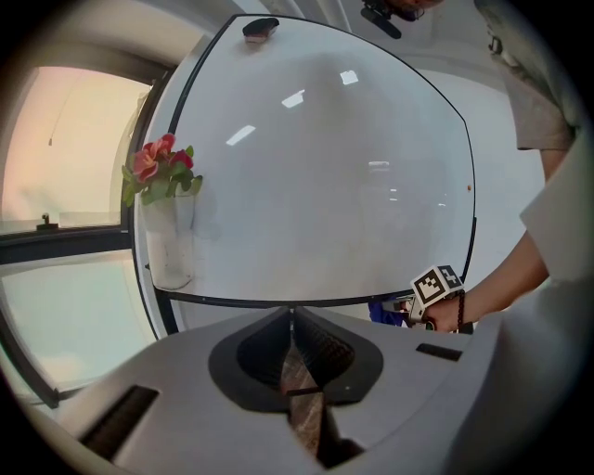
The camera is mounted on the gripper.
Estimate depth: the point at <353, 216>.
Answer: 27.6 centimetres
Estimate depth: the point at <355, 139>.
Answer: 25.1 centimetres
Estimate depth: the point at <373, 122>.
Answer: 25.2 centimetres
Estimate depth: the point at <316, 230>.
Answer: 26.7 centimetres
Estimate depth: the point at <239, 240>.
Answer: 24.4 centimetres
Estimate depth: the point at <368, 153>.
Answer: 26.1 centimetres
